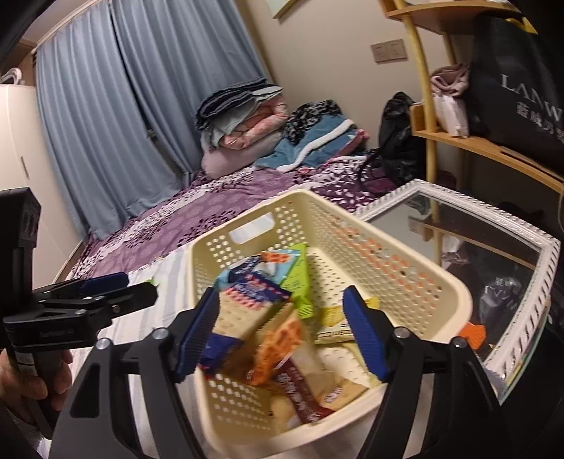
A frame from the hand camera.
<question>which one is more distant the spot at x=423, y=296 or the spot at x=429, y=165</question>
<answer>the spot at x=429, y=165</answer>
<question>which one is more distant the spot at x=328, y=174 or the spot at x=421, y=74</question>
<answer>the spot at x=328, y=174</answer>
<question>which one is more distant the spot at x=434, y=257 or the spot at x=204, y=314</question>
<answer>the spot at x=434, y=257</answer>
